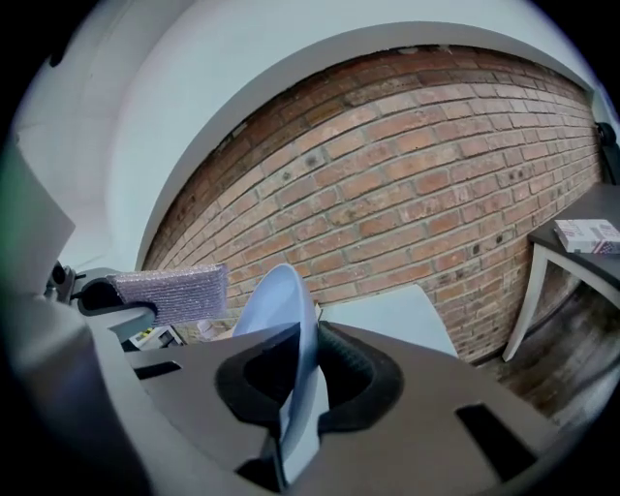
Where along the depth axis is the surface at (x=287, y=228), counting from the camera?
around 18.2 inches

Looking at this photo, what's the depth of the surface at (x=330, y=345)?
around 3.5 inches

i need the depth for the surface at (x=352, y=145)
around 13.3 inches

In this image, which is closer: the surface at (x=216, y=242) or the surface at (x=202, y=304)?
the surface at (x=202, y=304)

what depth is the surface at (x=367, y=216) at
around 15.2 inches

